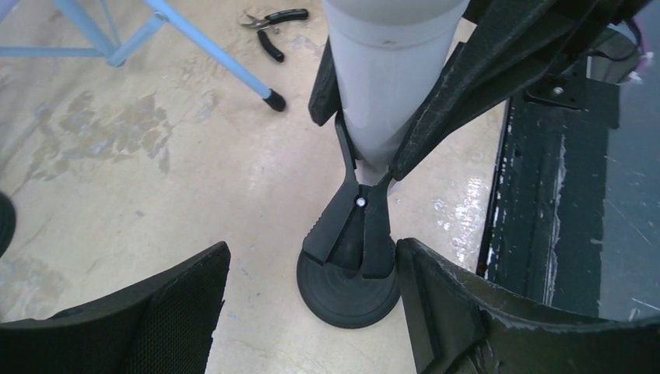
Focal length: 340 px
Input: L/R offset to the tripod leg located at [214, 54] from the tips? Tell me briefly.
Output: Approximately 116mm to the left.
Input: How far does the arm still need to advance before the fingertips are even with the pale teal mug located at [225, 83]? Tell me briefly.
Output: I don't see the pale teal mug anywhere in the frame.
